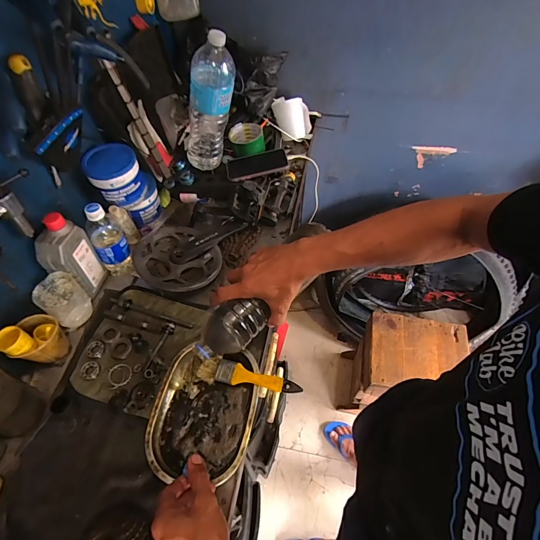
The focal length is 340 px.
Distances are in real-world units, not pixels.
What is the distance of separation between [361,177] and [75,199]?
900 millimetres

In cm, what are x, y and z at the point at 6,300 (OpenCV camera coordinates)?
(-44.1, 5.2, 57.0)

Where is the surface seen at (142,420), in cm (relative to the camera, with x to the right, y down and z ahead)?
(-21.1, 24.9, 56.4)

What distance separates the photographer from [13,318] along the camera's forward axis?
58.2cm

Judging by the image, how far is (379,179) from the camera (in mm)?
1190

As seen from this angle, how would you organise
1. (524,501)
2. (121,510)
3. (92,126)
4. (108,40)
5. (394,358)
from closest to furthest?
(524,501) < (121,510) < (108,40) < (92,126) < (394,358)

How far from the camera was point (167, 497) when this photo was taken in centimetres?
41.7

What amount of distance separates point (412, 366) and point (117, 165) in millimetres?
980

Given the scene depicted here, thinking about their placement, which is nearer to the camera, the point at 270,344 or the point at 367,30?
the point at 270,344

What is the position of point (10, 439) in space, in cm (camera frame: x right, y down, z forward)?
(-41.7, 27.2, 54.7)

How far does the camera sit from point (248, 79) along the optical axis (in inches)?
34.18

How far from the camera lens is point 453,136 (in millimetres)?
1027

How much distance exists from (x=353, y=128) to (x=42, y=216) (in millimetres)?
874

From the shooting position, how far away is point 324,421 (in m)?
1.329

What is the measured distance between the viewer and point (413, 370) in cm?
105.1

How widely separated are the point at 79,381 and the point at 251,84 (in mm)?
782

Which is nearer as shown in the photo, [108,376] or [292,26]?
[108,376]

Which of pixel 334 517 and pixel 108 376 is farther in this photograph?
pixel 334 517

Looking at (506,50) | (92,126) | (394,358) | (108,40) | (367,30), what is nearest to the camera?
(108,40)

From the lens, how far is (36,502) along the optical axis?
48.7 cm

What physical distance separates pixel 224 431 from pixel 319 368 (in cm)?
97.2

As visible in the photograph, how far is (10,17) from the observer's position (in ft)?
1.625

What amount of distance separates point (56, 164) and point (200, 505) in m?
0.588
